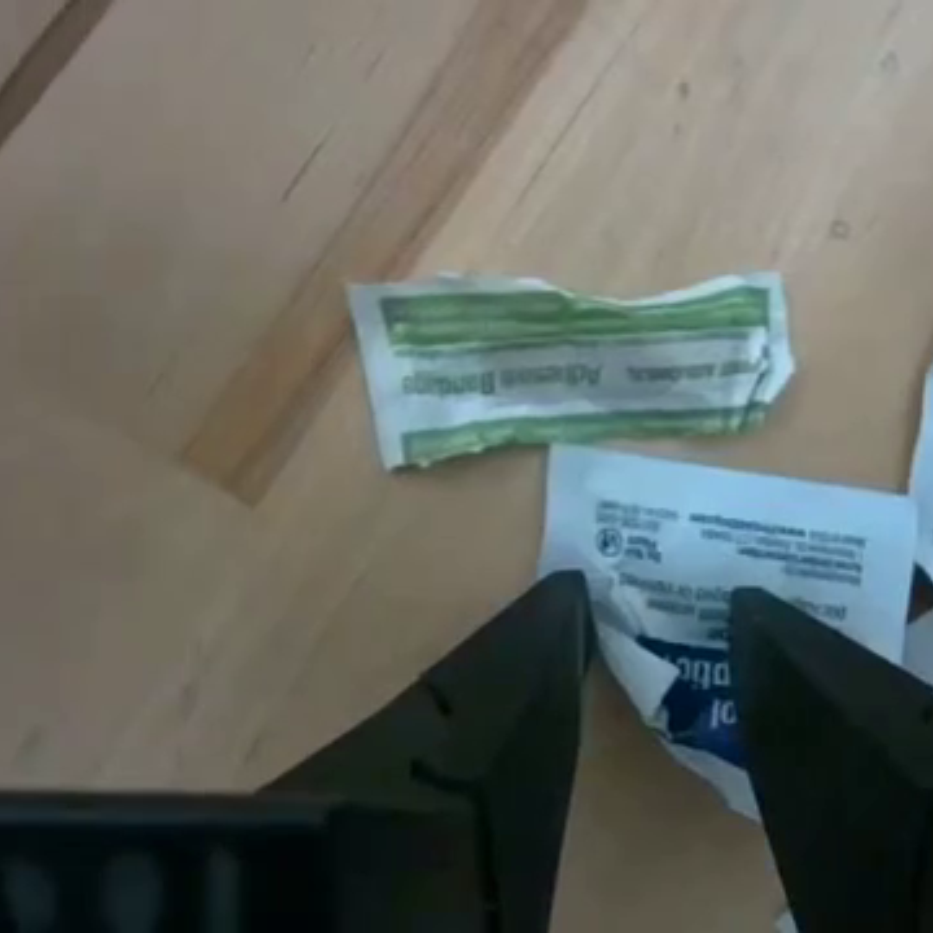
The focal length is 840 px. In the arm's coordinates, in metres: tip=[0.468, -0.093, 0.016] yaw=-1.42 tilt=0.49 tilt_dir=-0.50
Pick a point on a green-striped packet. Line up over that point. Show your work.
Green-striped packet: at (571, 369)
Going straight down, the gripper lands at: (641, 621)
Offset right in the picture ≈ -0.010 m
Offset up in the picture ≈ 0.032 m
Picture right, in the arm's axes = (cos(yaw), sin(yaw)) = (cos(-1.42), sin(-1.42)) = (0.150, -0.989)
Picture up, in the arm's axes = (-sin(yaw), cos(yaw)) = (0.989, 0.150)
Move = offset right × picture right + offset up × picture up = -0.010 × (0.150, -0.989) + 0.032 × (0.989, 0.150) = (0.030, 0.015) m
New position = tip + move = (0.468, -0.093) + (0.030, 0.015) = (0.498, -0.078) m
Distance to move = √(0.030² + 0.015²) = 0.034 m
Lined up before moving (within 0.02 m)? 0.034 ≥ 0.02, so no
